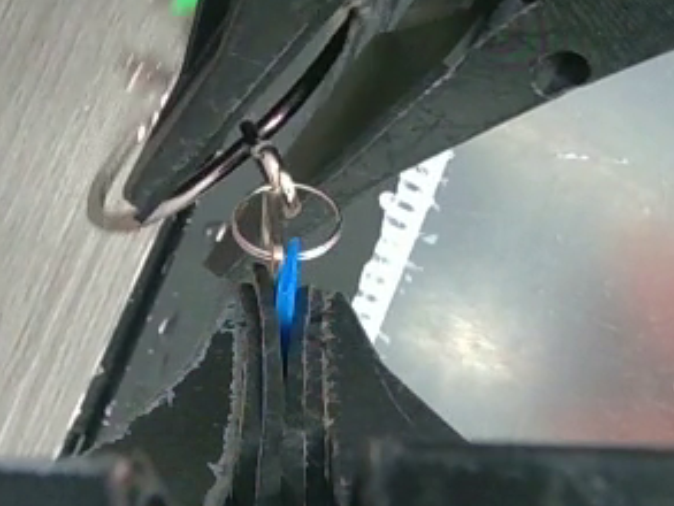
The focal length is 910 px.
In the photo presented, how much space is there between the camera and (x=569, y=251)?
0.566m

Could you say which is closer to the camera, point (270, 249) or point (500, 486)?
point (500, 486)

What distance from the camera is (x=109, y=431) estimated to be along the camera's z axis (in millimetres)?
450

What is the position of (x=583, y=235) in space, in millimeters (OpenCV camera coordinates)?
(153, -11, 570)

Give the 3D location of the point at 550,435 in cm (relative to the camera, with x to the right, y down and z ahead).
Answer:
(13.3, 11.3, 57.7)

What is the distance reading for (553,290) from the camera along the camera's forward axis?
1.848 ft

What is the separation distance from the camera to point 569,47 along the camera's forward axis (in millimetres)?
138

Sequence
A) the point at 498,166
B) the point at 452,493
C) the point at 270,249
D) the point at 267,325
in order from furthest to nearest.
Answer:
the point at 498,166 > the point at 270,249 > the point at 267,325 > the point at 452,493

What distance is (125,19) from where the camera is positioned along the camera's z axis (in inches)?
16.72

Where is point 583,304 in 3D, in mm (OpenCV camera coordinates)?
(154, 32, 576)

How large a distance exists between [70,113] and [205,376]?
0.349 metres

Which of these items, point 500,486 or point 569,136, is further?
point 569,136

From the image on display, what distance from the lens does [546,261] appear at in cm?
55.8

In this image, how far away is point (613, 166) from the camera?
0.574 meters

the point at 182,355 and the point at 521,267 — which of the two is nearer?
the point at 182,355

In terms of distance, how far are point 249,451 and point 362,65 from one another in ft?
0.370

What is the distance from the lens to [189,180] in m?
0.168

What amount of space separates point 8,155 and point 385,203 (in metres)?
0.201

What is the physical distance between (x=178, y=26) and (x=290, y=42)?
309 millimetres

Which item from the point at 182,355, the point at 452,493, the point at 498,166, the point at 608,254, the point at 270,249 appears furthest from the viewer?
the point at 608,254

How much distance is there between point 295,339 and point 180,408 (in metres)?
0.025

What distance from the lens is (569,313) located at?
57.2cm
